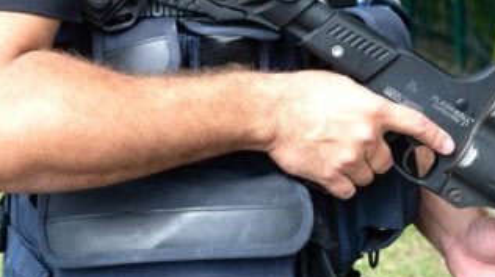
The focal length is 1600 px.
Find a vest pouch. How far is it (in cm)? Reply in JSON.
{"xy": [177, 241], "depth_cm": 129.9}
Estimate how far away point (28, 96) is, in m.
1.195
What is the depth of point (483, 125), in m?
1.353
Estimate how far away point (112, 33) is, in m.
1.309
